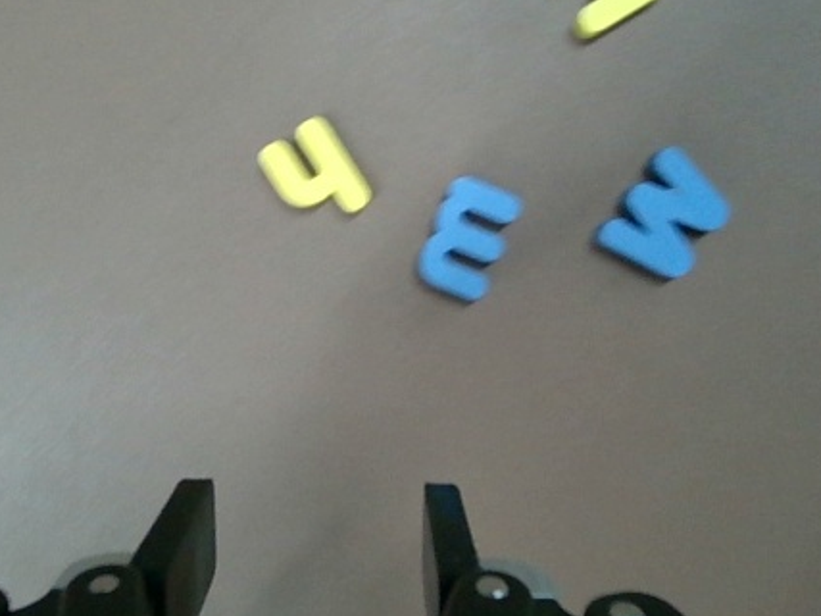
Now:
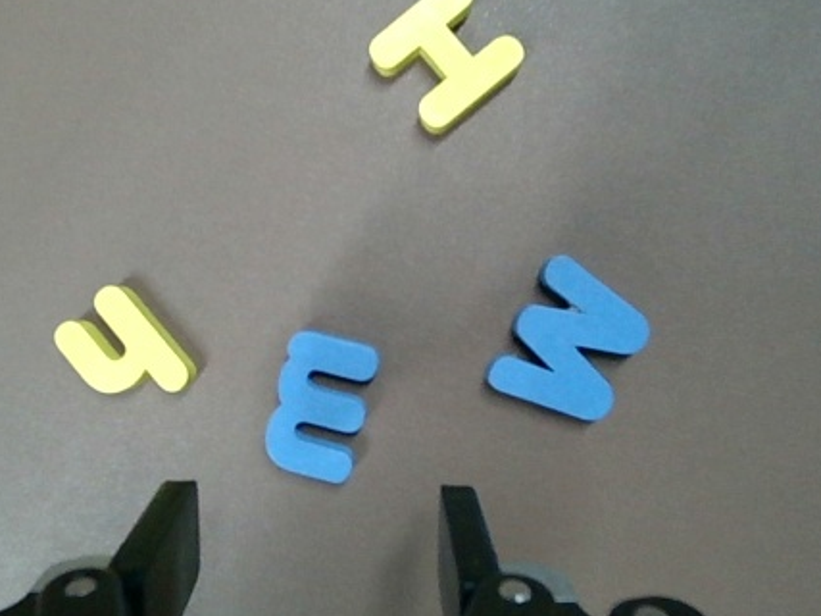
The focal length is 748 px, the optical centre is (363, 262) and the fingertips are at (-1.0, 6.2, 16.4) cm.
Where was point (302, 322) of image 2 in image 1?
[463, 169]
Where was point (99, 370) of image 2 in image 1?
[292, 187]
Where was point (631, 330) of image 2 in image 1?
[714, 212]
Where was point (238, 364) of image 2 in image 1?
[407, 195]
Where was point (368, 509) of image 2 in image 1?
[491, 325]
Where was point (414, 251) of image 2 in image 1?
[558, 126]
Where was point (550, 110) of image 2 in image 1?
[676, 34]
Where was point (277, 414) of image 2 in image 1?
[432, 241]
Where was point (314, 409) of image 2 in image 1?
[461, 240]
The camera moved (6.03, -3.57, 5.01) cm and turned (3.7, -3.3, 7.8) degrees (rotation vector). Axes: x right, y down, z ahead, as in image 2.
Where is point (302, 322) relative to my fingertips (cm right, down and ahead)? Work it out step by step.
Match in image 1: (463, 169)
Lens distortion: small
With the camera's turn undone = (463, 169) rotated by (-3.7, 3.3, -7.8) degrees = (496, 201)
Disparity in x = 496 - 302 = 194 px
Pixels from centre = 496 - 363 = 133 px
Depth = (focal length * move right - pixels from centre * move ahead) / disparity = (748 * 6.03 - 133 * 5.01) / 194 = (4510.44 - 666.33) / 194 = 3844.11 / 194 = 19.8 cm
Right of the camera = (x - centre x) * depth / focal length = (302 - 363) * 19.8 / 748 = -1.6 cm
Down from the camera = (y - centre y) * depth / focal length = (322 - 262) * 19.8 / 748 = 1.6 cm
From the fingertips = (right, down, depth) - fingertips = (-1.6, 1.6, 19.8) - (-1.0, 6.2, 16.4) = (-0.6, -4.6, 3.4) cm
Between the fingers? no
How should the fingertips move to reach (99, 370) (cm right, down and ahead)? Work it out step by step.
Match in image 1: (292, 187)
Lens distortion: small
With the camera's turn undone = (292, 187) rotated by (-3.7, 3.3, -7.8) degrees = (329, 243)
Disparity in x = 329 - 99 = 230 px
Pixels from centre = 329 - 363 = -34 px
Depth = (focal length * move right - pixels from centre * move ahead) / disparity = (748 * 6.03 - (-34) * 5.01) / 230 = (4510.44 - (-170.34)) / 230 = 4680.78 / 230 = 20.4 cm
Right of the camera = (x - centre x) * depth / focal length = (99 - 363) * 20.4 / 748 = -7.2 cm
Down from the camera = (y - centre y) * depth / focal length = (370 - 262) * 20.4 / 748 = 2.9 cm
From the fingertips = (right, down, depth) - fingertips = (-7.2, 2.9, 20.4) - (-1.0, 6.2, 16.4) = (-6.2, -3.3, 4.0) cm
Between the fingers? no
